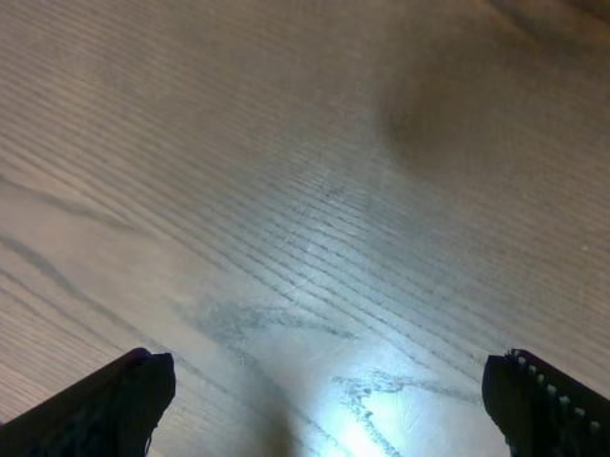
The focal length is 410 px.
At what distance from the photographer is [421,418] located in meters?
0.240

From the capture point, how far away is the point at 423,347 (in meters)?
0.232

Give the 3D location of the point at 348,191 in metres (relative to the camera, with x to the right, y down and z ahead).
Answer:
(0.025, -0.021, 0.228)

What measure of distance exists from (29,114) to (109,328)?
0.488 feet

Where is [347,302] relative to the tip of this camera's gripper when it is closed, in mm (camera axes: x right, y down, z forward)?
(20, 9, 145)

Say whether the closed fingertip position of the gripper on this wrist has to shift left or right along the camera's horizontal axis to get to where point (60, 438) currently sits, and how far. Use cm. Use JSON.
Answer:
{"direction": "left", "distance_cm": 4.4}

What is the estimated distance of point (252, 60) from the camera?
23.0cm

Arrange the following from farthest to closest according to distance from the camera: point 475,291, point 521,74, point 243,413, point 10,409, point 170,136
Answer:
point 10,409 → point 243,413 → point 170,136 → point 475,291 → point 521,74

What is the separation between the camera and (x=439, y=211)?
0.712 ft

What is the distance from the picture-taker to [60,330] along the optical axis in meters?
0.300

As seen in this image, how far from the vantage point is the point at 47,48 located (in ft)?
0.865

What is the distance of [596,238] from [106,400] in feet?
0.726

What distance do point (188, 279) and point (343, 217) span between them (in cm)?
10.8

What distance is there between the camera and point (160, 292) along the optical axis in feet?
0.895

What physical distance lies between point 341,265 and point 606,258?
5.42 inches

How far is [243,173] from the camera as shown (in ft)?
0.798

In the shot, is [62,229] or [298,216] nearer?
[298,216]

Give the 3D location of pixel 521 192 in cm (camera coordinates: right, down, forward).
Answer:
(11.1, -1.9, 20.4)

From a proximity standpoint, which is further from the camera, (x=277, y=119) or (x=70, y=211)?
(x=70, y=211)

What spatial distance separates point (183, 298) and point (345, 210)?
120mm

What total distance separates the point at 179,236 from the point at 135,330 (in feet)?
0.250

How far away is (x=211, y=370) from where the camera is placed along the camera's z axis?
27.3 cm

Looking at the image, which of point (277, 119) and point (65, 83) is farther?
point (65, 83)

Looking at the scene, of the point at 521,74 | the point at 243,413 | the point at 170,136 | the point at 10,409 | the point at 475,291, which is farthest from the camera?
the point at 10,409

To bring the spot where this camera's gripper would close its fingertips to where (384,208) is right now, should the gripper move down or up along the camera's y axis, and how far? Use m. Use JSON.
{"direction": "up", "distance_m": 0.045}

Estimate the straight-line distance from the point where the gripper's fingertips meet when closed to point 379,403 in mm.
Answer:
171

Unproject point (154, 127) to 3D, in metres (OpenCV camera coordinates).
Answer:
(-0.090, -0.061, 0.253)
